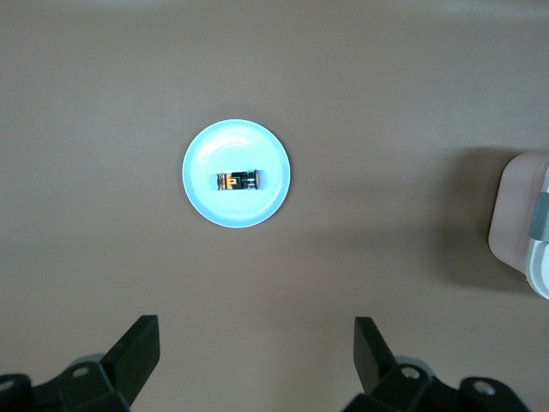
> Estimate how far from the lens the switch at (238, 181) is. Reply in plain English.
Along the camera's viewing axis, the switch at (238, 181) is 55.0 cm out.
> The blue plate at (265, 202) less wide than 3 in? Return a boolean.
False
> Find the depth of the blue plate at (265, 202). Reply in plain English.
The blue plate at (265, 202) sits 59.0 cm from the camera.
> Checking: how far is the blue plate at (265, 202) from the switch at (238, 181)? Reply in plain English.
As the crow flies, the blue plate at (265, 202) to the switch at (238, 181) is 6.8 cm.
